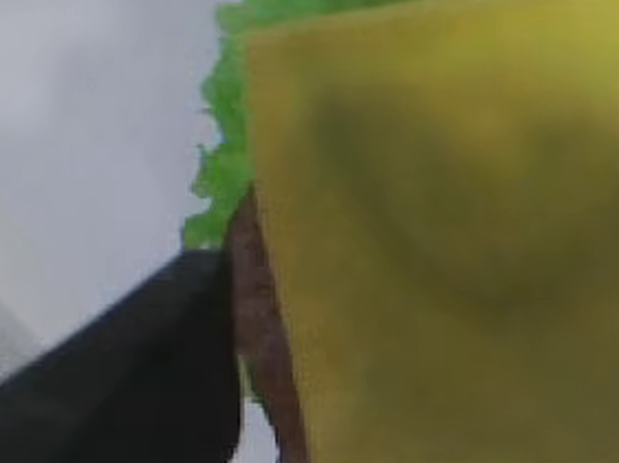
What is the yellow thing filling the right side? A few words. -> A slice of cheese
i need the depth for the cheese at <512, 254>
Reply in plain English. -> Depth: 6.6 inches.
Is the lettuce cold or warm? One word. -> Unknown
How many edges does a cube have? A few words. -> Twelve edges
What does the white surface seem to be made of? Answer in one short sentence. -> I can't tell for sure, but it looks like smooth plastic or a painted surface.
How much distance separates the camera from the surface at <428, 305>? Reply in plain English. -> It's about 6.9 inches away.
Depth of the surface at <84, 100> from the viewer? Reply in plain English. -> The surface at <84, 100> sits about 10.0 inches away.
